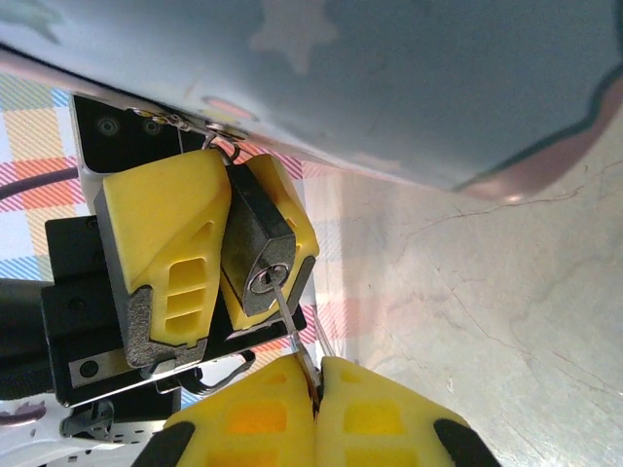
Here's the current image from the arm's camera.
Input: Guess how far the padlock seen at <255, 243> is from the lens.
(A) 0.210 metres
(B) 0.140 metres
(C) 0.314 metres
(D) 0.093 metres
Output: D
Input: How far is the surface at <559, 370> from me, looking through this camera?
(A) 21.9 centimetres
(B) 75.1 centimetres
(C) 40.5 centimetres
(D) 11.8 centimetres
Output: D
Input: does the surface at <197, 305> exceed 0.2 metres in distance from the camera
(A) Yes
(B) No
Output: B
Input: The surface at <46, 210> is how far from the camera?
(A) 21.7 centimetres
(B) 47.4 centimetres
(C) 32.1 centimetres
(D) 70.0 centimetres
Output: D
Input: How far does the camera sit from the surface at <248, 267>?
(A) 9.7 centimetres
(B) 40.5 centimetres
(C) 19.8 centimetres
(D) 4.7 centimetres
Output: A
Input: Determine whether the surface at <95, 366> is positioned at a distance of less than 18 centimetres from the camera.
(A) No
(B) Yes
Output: B
